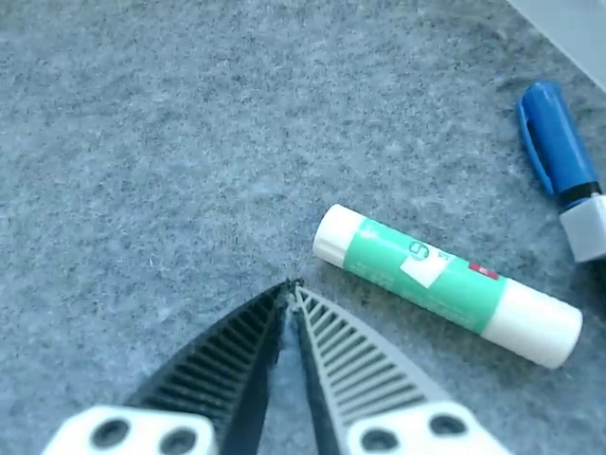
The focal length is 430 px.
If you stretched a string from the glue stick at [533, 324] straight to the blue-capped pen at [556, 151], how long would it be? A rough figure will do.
6 cm
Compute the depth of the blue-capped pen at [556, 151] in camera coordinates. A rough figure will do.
14 cm
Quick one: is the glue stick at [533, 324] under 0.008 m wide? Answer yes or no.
no
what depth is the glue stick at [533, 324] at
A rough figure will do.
12 cm
